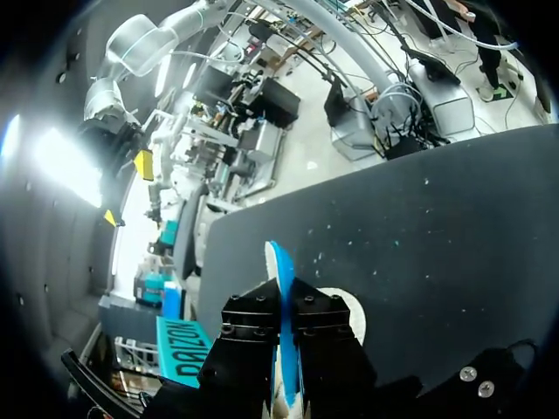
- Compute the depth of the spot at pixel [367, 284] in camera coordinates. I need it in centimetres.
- 15.8 cm
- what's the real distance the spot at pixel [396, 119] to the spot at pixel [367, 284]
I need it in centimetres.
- 95.0 cm
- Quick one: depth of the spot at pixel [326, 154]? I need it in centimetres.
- 137.3 cm
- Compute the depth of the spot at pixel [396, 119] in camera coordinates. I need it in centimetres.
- 73.5 cm
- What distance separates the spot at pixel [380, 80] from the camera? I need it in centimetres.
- 60.6 cm
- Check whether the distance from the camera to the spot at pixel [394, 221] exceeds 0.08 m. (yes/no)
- Yes
